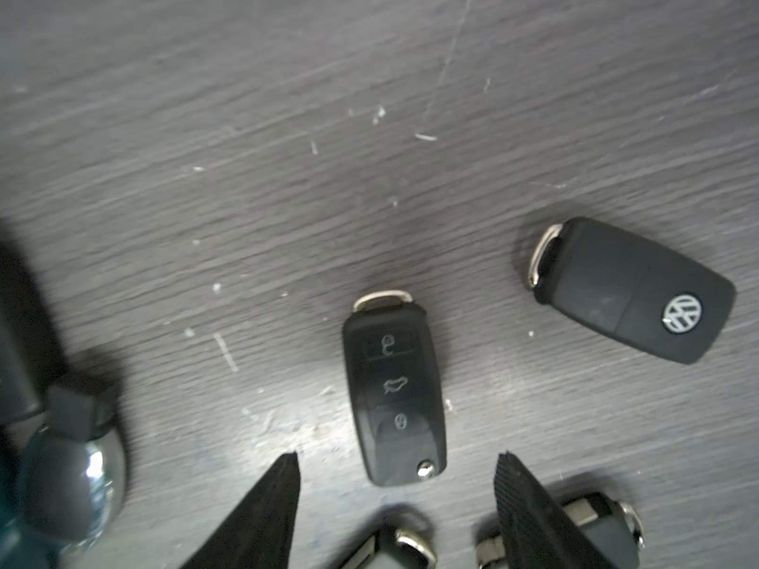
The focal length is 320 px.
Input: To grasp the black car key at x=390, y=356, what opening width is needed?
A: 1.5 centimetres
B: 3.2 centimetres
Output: B: 3.2 centimetres
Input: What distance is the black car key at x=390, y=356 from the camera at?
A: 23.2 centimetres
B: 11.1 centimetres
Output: B: 11.1 centimetres
